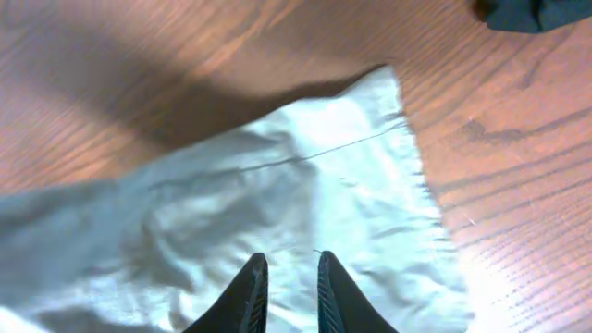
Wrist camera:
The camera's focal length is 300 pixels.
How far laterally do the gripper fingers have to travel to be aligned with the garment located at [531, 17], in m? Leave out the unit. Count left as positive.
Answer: -0.167
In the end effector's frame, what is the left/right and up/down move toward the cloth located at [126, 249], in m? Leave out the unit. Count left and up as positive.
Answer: 0.209, -0.178
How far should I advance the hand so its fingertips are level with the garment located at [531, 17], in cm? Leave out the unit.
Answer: 16.3
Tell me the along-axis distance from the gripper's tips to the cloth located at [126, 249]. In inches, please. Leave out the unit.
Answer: 8.7
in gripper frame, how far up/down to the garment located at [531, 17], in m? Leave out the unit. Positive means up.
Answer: 0.079
